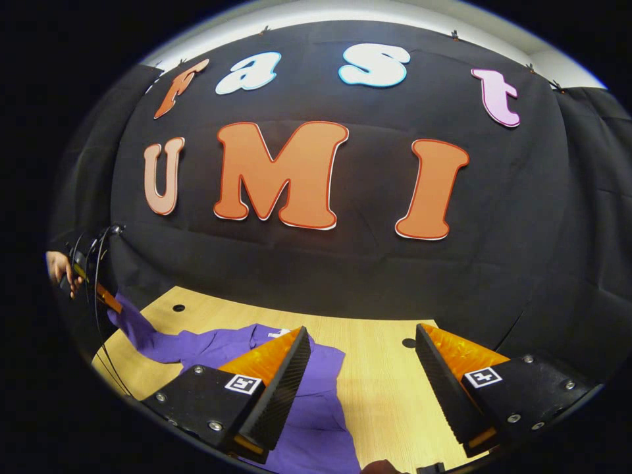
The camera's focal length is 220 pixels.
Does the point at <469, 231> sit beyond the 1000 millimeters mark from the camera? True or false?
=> false
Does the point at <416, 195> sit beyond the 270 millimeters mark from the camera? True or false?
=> true
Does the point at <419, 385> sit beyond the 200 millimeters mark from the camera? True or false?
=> true
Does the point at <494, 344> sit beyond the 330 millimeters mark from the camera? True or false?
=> true
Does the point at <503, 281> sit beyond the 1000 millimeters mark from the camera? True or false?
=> false
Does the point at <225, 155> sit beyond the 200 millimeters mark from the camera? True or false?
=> true
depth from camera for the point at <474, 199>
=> 455 millimeters
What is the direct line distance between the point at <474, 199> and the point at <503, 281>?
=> 397 millimeters
